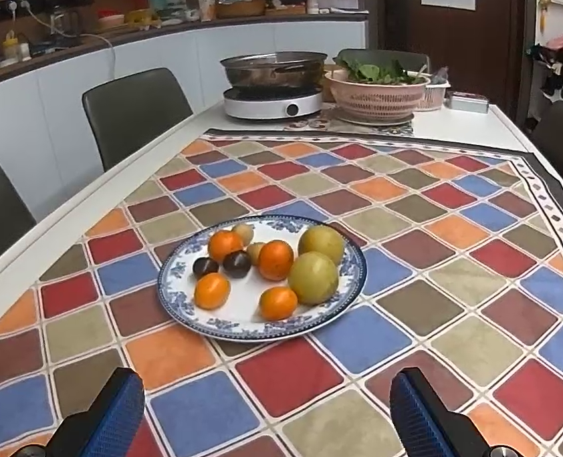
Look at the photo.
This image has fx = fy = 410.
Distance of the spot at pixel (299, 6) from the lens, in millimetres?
It's roughly 2005 millimetres from the lens.

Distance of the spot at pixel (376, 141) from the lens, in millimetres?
It's roughly 813 millimetres from the lens.

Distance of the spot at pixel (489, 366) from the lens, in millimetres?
It's roughly 309 millimetres from the lens.

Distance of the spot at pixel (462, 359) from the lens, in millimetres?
It's roughly 320 millimetres from the lens.

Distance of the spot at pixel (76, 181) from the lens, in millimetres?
It's roughly 1299 millimetres from the lens.

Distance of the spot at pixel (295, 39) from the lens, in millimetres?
It's roughly 1950 millimetres from the lens.

